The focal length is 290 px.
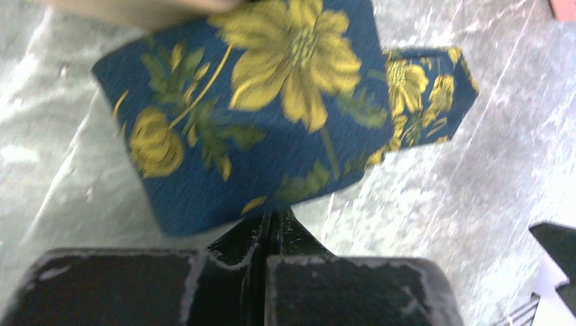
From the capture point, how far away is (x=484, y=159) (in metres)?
0.30

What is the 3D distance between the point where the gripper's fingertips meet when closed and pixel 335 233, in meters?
0.06

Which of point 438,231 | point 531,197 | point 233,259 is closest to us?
point 233,259

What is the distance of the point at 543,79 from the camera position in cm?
34.1

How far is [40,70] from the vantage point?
0.300 feet

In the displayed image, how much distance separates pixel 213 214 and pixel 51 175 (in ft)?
0.19

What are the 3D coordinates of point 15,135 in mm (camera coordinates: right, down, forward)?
(-86, -9, 91)

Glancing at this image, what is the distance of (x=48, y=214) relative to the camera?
10.1 cm

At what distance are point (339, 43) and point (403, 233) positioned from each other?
0.631ft

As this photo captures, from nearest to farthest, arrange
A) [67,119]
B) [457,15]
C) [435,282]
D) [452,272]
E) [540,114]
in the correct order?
[435,282] → [67,119] → [457,15] → [452,272] → [540,114]

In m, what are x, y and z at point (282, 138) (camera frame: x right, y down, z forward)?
(-0.001, -0.008, 0.087)

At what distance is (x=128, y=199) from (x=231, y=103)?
0.07 metres

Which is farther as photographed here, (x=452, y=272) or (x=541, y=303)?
(x=541, y=303)

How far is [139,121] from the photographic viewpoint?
0.266ft

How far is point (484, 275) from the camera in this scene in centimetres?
37.6

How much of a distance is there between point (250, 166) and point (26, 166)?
7.5 centimetres

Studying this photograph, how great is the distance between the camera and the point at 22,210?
97 mm

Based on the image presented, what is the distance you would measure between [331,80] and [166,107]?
0.05 m

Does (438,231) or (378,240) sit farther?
(438,231)

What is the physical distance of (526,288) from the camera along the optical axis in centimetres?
52.0

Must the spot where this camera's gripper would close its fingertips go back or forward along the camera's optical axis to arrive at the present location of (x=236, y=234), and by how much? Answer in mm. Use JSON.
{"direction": "back", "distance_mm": 59}

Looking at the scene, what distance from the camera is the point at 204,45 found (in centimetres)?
7.7

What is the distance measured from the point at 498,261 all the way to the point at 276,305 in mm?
483

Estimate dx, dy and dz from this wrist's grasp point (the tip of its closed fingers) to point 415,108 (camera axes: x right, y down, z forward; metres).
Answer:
(0.084, -0.052, 0.029)

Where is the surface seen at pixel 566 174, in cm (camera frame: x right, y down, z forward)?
(48.1, 1.7, 50.0)

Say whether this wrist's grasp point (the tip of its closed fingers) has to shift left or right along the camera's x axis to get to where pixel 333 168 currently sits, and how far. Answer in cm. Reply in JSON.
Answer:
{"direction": "right", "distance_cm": 2.1}

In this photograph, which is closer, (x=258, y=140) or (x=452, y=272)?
(x=258, y=140)
